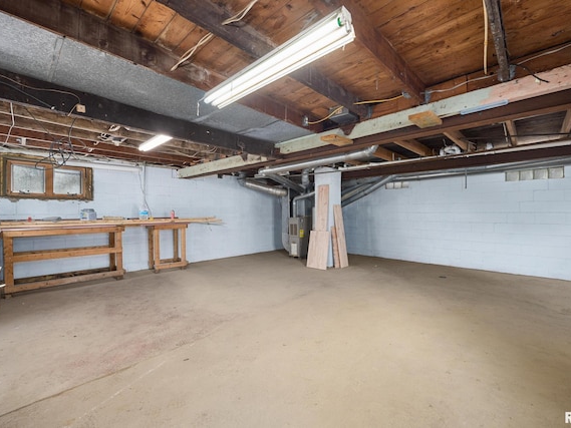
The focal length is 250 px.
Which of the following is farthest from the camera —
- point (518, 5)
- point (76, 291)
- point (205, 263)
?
point (205, 263)

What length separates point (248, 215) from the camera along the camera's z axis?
676 cm

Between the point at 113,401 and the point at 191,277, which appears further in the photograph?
the point at 191,277

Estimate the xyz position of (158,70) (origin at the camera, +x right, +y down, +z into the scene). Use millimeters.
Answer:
(-844, -954, 1702)

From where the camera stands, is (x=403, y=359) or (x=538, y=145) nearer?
(x=403, y=359)

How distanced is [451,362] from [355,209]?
491cm

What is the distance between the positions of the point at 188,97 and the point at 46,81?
969mm

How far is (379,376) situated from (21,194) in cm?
538

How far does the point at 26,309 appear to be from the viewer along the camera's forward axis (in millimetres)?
2992

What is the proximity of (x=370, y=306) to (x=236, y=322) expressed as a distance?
1.53 m

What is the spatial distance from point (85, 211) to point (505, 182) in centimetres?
715

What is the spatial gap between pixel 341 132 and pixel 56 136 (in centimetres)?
379

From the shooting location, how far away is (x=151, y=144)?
11.0ft

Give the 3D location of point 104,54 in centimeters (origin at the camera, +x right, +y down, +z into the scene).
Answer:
(-115, -102, 165)

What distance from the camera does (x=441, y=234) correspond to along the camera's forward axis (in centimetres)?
514

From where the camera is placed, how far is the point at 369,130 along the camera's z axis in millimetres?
2617

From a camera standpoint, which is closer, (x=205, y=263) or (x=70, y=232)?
(x=70, y=232)

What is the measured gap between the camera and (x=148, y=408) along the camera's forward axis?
57.0 inches

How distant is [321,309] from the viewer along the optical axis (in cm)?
285

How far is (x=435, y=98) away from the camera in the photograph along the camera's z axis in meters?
2.16

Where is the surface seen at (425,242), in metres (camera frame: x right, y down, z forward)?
(3.02, 0.60, 5.34)

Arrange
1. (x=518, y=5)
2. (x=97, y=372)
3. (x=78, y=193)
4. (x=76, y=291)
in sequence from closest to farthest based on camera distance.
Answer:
1. (x=518, y=5)
2. (x=97, y=372)
3. (x=76, y=291)
4. (x=78, y=193)

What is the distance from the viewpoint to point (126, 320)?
8.71 feet
